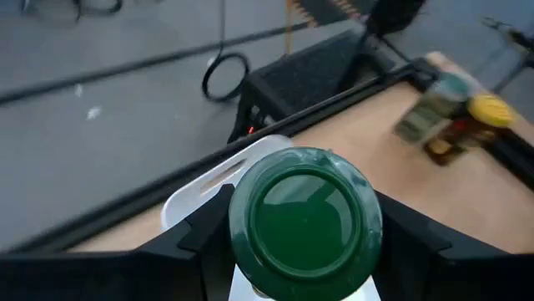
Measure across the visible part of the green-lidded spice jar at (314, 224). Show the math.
True span ≈ 4.2 cm
Edges: (229, 224), (382, 224)
Span in the image = 382 - 229 = 153 px
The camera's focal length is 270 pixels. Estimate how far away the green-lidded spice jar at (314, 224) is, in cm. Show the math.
Distance from the camera = focal length * true span / span in the image = 270 * 4.2 / 153 = 7.4 cm
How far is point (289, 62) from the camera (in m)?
0.90
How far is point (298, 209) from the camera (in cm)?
7.4
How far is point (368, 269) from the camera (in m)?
0.07
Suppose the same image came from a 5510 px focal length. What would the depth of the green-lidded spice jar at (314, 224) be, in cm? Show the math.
Distance from the camera = focal length * true span / span in the image = 5510 * 4.2 / 153 = 151.3 cm
